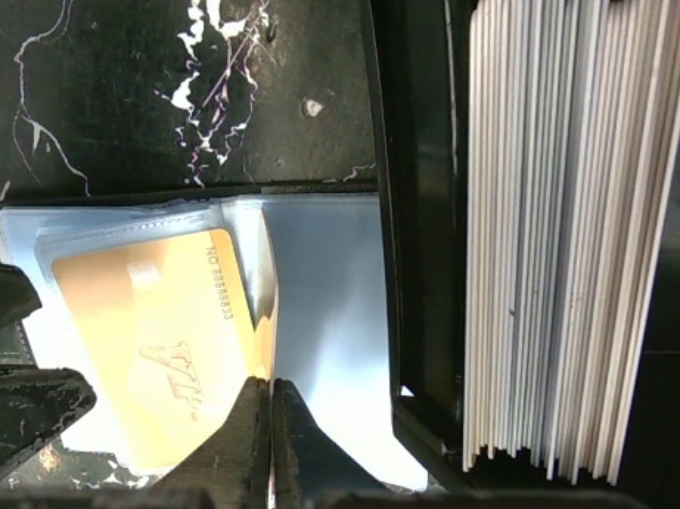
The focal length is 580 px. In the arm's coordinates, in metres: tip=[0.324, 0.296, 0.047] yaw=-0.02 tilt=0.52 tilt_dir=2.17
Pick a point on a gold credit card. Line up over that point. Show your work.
Gold credit card: at (158, 307)
Spot straight below the gripper: (308, 337)
Error right in the image ≈ -0.043 m
Error up in the image ≈ 0.010 m
Image right, in the arm's axes = (cos(yaw), sin(yaw)) = (cos(-0.02), sin(-0.02)) = (1.000, -0.020)
Image up, in the arm's axes = (-sin(yaw), cos(yaw)) = (0.020, 1.000)
Move = error right · image right + error up · image up = -0.043 · (1.000, -0.020) + 0.010 · (0.020, 1.000) = (-0.043, 0.011) m
Goal = tip + move = (0.324, 0.296) + (-0.043, 0.011) = (0.281, 0.307) m
Length of the move = √((-0.043)² + 0.011²) = 0.044 m
Lined up already (within 0.02 m)? 0.044 ≥ 0.02, so no
